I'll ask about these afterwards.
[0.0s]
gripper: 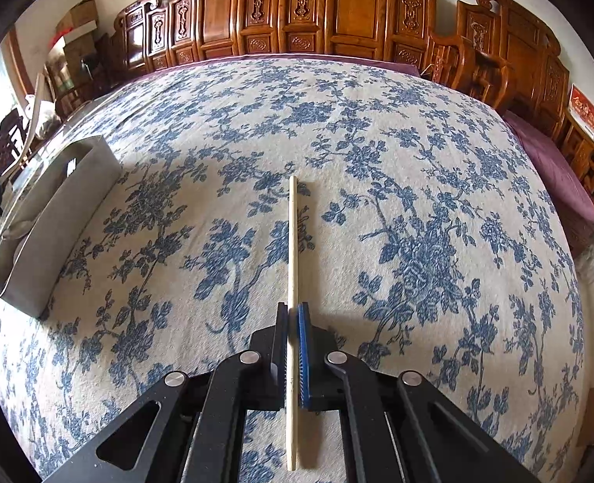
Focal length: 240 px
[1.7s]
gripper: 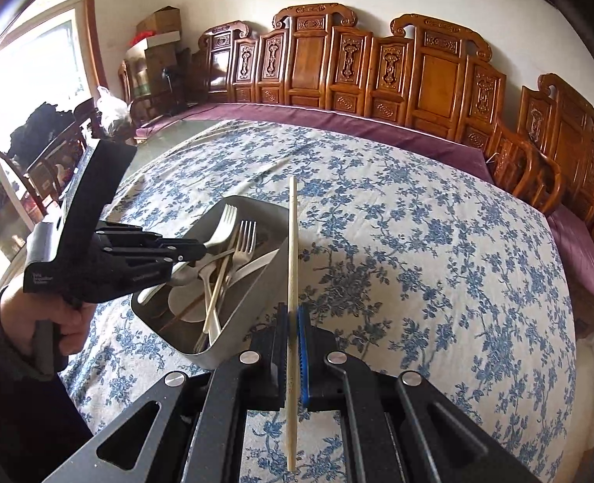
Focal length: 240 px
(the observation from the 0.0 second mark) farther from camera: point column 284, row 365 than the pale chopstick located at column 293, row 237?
No.
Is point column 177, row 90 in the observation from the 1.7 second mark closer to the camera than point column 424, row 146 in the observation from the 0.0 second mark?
No.
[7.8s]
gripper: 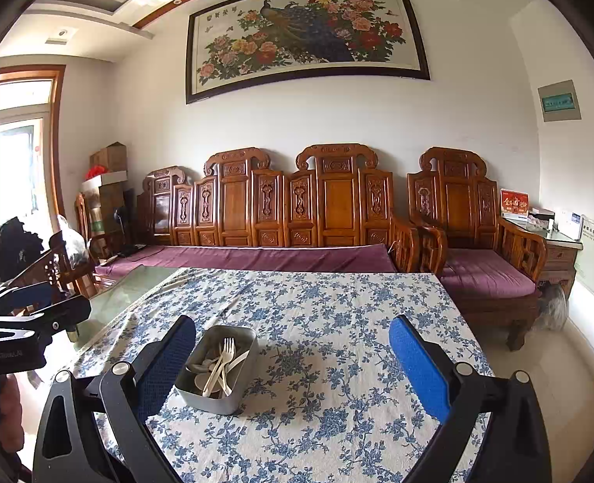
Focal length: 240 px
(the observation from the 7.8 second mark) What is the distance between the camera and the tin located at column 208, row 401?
Approximately 12.8 inches.
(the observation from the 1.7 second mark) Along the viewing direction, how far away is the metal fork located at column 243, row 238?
Approximately 11.9 inches.
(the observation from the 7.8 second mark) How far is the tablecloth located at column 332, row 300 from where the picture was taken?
Approximately 28.0 inches.
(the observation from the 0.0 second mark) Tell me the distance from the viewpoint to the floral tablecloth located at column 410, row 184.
Approximately 7.3 inches.
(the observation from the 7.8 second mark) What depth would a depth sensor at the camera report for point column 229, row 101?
Approximately 60.2 inches.
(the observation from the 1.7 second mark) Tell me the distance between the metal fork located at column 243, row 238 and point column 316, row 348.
Approximately 9.2 inches.
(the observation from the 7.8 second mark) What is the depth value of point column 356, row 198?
Approximately 57.5 inches.
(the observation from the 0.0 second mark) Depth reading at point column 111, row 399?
Approximately 3.7 inches.
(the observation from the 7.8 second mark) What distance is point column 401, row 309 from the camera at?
Approximately 24.7 inches.
